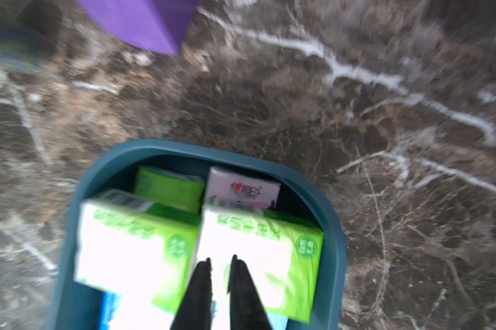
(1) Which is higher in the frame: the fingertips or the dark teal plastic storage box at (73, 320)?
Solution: In the frame, the fingertips appear higher than the dark teal plastic storage box at (73, 320).
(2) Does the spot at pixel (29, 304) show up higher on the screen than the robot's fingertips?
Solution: No.
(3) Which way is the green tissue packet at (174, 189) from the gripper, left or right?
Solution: Pretty sure it's left.
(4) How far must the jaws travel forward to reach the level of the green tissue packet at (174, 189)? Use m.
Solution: 0.070 m along the approach axis.
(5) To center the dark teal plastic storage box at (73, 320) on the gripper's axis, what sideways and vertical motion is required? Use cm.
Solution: You'd move 9.7 cm to the left and 8.0 cm down.
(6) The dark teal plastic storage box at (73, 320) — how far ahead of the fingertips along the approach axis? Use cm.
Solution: That'd be 2.1 cm.
